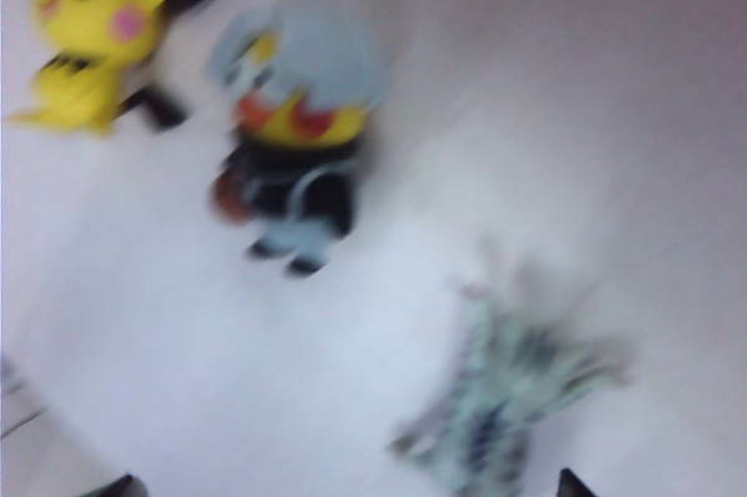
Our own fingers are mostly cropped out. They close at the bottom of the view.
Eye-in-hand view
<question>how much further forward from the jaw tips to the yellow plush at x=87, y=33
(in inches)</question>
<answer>3.8 in or so.</answer>
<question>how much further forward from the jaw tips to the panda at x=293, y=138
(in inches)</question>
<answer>2.4 in or so.</answer>
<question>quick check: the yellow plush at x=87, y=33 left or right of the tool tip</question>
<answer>Left, that's it.</answer>
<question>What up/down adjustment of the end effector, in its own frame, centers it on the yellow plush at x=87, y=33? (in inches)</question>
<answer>Move 2.1 in up.</answer>
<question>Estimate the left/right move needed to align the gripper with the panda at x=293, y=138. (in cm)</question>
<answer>From here, 1.8 cm to the left.</answer>
